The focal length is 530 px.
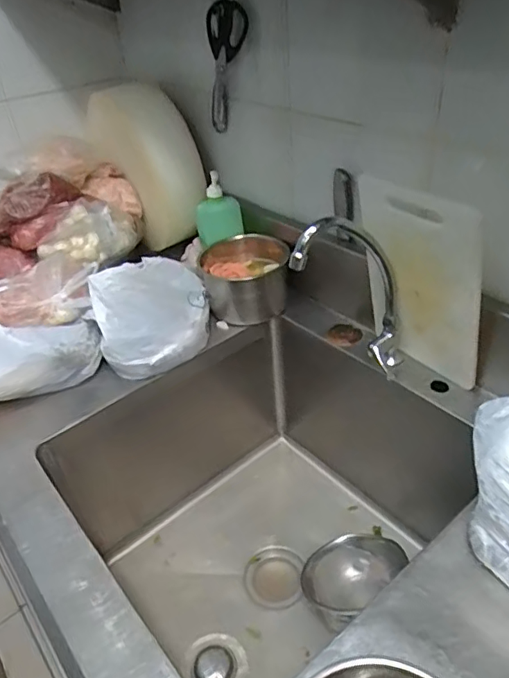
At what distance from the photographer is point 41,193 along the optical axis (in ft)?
3.362

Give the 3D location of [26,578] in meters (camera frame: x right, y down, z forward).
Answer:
(-0.281, 0.295, 0.655)

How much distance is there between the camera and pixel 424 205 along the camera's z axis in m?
0.667

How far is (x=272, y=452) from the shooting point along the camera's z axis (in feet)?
3.940

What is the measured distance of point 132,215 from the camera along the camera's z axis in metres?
1.195

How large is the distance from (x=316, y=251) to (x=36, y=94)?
713 mm

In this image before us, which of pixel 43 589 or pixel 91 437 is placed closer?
pixel 43 589

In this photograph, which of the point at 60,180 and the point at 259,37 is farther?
the point at 60,180

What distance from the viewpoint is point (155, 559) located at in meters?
1.035

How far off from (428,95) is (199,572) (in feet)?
2.933

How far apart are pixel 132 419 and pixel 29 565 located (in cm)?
31.1

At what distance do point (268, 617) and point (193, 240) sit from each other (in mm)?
794

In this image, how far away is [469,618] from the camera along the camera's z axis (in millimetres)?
570

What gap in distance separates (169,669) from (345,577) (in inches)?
16.58

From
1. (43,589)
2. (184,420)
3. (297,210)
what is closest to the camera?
(43,589)

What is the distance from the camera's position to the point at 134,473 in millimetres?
1003

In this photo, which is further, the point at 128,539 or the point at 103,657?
the point at 128,539

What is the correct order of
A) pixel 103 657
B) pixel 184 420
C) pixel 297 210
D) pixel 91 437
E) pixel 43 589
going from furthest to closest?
1. pixel 297 210
2. pixel 184 420
3. pixel 91 437
4. pixel 43 589
5. pixel 103 657

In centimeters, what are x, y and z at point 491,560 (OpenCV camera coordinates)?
(26.5, 24.8, 59.7)

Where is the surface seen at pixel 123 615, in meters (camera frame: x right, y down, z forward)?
(-0.149, 0.314, 0.604)

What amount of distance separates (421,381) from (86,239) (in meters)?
0.666

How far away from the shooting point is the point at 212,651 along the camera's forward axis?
0.882 metres

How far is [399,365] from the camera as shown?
3.000 feet
